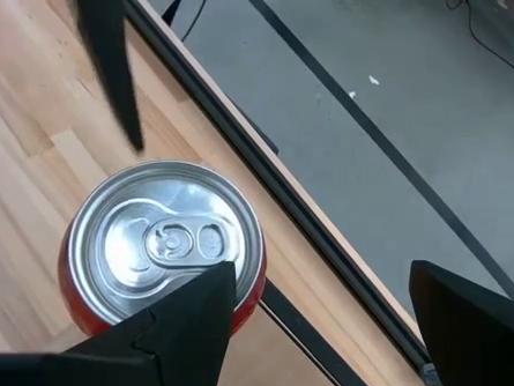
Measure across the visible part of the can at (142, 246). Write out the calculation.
True span ≈ 5.8 cm
Endpoints: (61, 248), (263, 245)
Span in the image = √((263 − 61)² + (248 − 245)²) = 202 px
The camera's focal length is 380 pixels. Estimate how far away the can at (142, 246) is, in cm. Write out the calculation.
Distance from the camera = focal length × true span / span in the image = 380 × 5.8 / 202 = 10.9 cm
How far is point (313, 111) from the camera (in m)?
1.62
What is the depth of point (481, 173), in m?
1.80
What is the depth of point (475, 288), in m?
0.08
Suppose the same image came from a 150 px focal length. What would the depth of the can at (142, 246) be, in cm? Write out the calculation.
Distance from the camera = focal length × true span / span in the image = 150 × 5.8 / 202 = 4.3 cm
